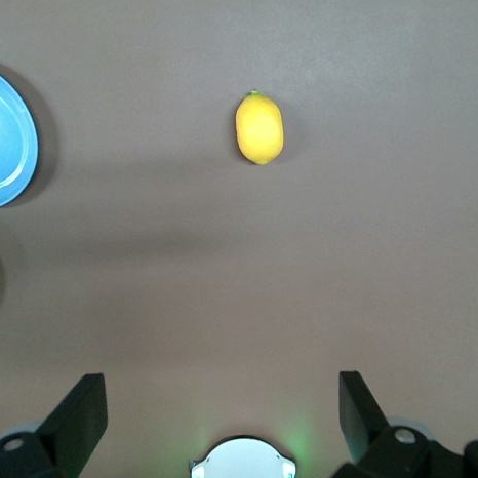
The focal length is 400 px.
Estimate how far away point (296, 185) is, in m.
0.561
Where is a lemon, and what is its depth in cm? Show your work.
Position in the image: (259, 128)
Endpoints: (260, 93), (260, 164)
Size in the image = 164 − 93 = 71 px
True size ≈ 8.7 cm
Distance from the camera = focal length × true size ÷ size in the image = 400 × 8.7 ÷ 71 = 49.0 cm
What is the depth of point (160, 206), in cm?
56.4
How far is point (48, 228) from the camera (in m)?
0.568
